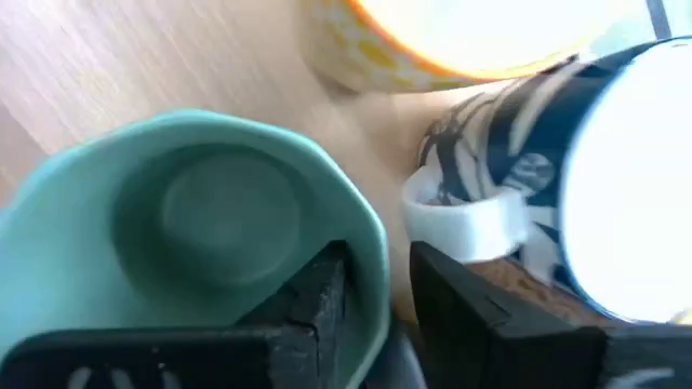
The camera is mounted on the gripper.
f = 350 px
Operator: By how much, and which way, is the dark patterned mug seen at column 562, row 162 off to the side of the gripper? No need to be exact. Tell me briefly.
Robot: Roughly 5 centimetres to the right.
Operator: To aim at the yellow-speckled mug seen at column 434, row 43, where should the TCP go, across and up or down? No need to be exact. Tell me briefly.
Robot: I'd say 1 centimetre to the right and 6 centimetres up.
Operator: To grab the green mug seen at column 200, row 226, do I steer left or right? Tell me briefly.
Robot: Confirmed: left.
